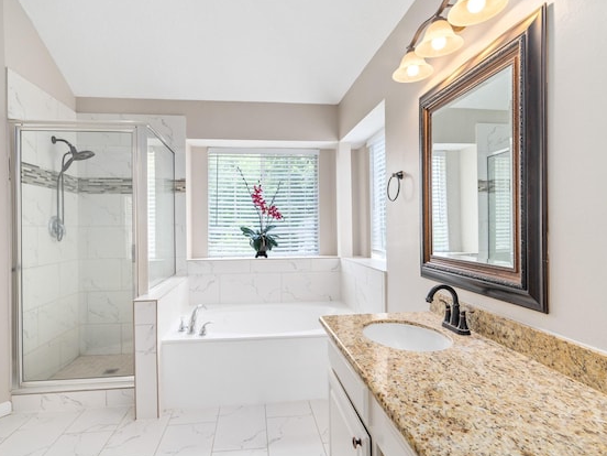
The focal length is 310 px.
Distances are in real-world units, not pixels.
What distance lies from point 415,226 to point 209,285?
2062 millimetres

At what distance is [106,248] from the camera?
248 centimetres

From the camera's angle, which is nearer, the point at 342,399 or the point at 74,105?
the point at 342,399

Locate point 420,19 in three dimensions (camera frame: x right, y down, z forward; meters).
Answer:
(0.63, -1.12, 1.73)

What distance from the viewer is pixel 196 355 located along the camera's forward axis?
2.10 meters

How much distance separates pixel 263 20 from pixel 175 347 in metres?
2.38

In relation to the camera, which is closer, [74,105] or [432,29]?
[432,29]

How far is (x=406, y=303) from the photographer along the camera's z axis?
1915 mm

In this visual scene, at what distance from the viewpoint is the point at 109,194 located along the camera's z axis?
2.50m

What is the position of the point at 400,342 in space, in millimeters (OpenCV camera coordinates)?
(422, 500, 1392)

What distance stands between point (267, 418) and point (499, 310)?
154 cm

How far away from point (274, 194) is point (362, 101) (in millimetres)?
1339

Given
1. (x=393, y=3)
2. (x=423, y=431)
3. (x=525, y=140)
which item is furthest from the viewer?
(x=393, y=3)

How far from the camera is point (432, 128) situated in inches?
64.6

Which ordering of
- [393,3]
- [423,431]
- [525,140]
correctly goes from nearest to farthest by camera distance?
[423,431], [525,140], [393,3]

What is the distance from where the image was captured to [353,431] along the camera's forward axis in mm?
1070

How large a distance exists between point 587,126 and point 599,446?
776mm

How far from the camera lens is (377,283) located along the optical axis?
2278mm

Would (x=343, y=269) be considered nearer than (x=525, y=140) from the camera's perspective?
No

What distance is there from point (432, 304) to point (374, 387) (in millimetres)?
856

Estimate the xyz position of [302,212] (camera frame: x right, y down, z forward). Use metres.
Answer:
(-0.02, -0.18, 3.47)

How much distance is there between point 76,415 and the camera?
198 cm

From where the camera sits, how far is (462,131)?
1427mm
